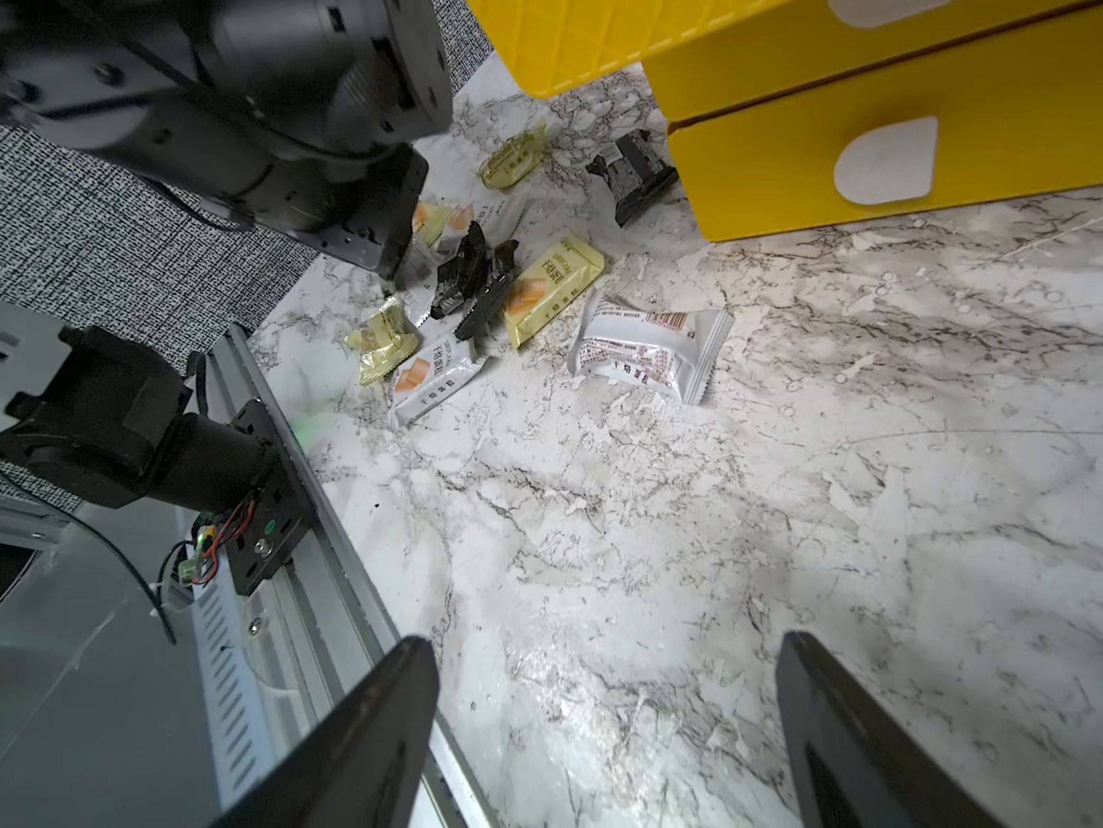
- Length of the cookie (longest side)?
- It's about 8.0 centimeters long.
- How far are the drawer seen at [1034, 108] and the cookie seen at [555, 287] from each other?
- ~24.8 centimeters
